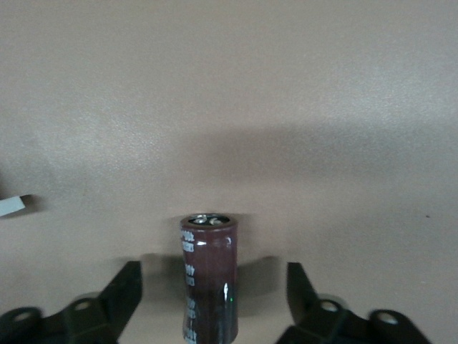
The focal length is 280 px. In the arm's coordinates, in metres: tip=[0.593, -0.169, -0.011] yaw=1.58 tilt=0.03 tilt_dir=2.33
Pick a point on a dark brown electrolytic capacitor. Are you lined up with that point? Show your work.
Dark brown electrolytic capacitor: at (208, 276)
Going straight down, the gripper lands at: (213, 280)
Offset right in the picture ≈ 0.000 m
Offset up in the picture ≈ 0.018 m
Picture right, in the arm's axes = (cos(yaw), sin(yaw)) = (cos(1.58), sin(1.58)) = (-0.009, 1.000)
Picture up, in the arm's axes = (-sin(yaw), cos(yaw)) = (-1.000, -0.009)
Move = offset right · picture right + offset up · picture up = 0.000 · (-0.009, 1.000) + 0.018 · (-1.000, -0.009) = (-0.018, 0.000) m
New position = tip + move = (0.593, -0.169) + (-0.018, 0.000) = (0.575, -0.169) m
Distance to move = √((-0.018)² + 0.000²) = 0.018 m
Lined up (within 0.02 m)? 0.018 < 0.02, so yes
